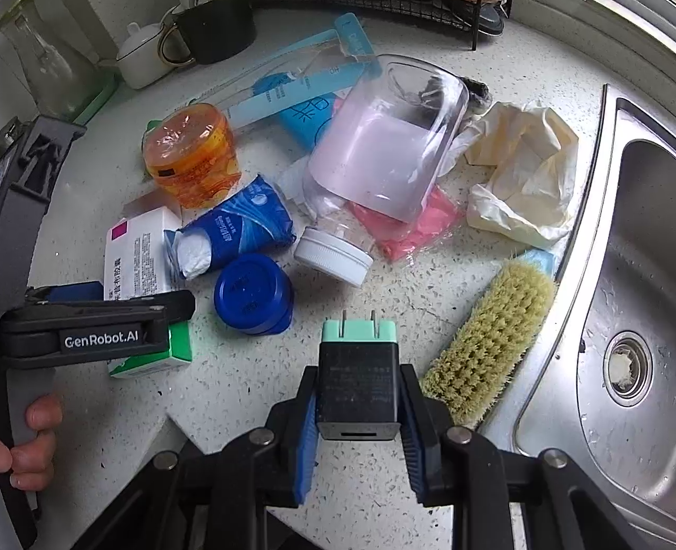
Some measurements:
Checking the surface at [159, 68] against the surface at [123, 449], the farther from the camera turns out to be the surface at [159, 68].
Taking depth into account, the surface at [265, 413] and the surface at [123, 449] are 11.9 cm apart.
The range from the camera to the surface at [265, 413] is 16.0 cm.
As the crow flies, the surface at [159, 68] to the surface at [561, 295] is 47.3 cm.
